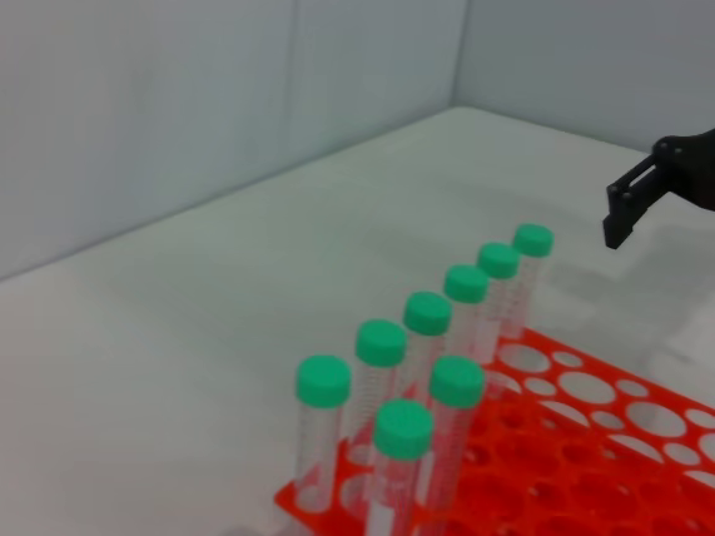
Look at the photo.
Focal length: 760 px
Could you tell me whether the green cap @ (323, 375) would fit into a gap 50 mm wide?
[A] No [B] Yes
B

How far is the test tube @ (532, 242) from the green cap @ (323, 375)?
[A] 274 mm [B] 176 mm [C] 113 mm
B

